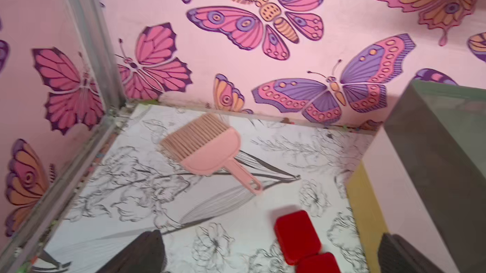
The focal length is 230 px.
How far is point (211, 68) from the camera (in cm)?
47.7
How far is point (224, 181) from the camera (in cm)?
39.2
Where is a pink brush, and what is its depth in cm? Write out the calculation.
Position in the image: (205, 143)
Endpoints: (181, 127), (262, 188)
Apparent size = √((262 - 181)² + (188 - 127)²) = 101 px
True size ≈ 19.0 cm
Distance from the camera = focal length × true size / apparent size = 230 × 19.0 / 101 = 43.3 cm
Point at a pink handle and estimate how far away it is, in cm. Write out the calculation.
Position in the image: (233, 166)
Endpoints: (227, 161), (261, 192)
Apparent size = √((261 - 227)² + (192 - 161)²) = 46 px
True size ≈ 8.0 cm
Distance from the camera = focal length × true size / apparent size = 230 × 8.0 / 46 = 40.0 cm
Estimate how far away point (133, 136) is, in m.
0.426
